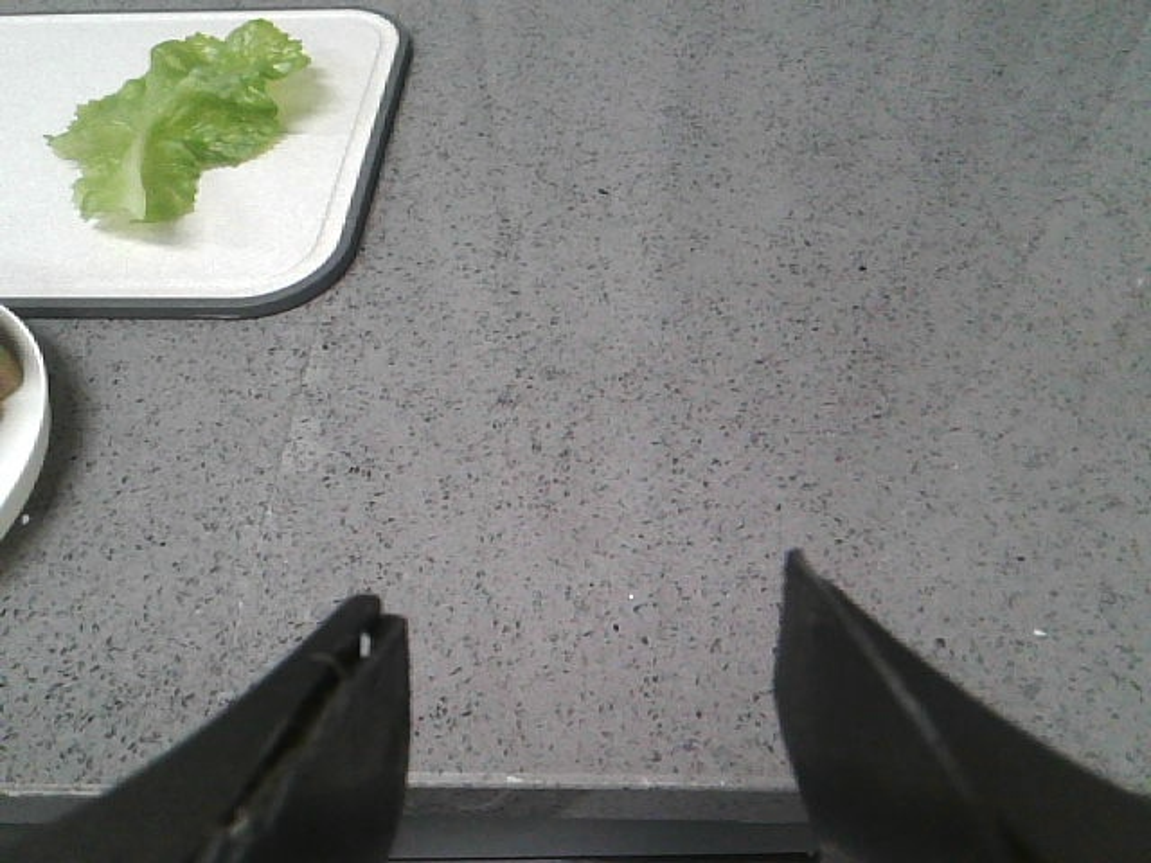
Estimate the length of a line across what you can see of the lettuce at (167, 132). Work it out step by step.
Physical span: about 13.7 cm
Opposite edges: (78, 203), (288, 37)
Span in pixels = sqrt((288 - 78)^2 + (203 - 37)^2) = 268 px
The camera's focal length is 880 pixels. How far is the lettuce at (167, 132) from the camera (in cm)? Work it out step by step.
Depth = focal length * physical span / span in pixels = 880 * 13.7 / 268 = 45.0 cm
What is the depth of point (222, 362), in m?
0.371
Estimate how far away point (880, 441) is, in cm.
33.3
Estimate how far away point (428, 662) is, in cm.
28.8
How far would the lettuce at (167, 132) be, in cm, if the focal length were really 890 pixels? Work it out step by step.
Depth = focal length * physical span / span in pixels = 890 * 13.7 / 268 = 45.5 cm
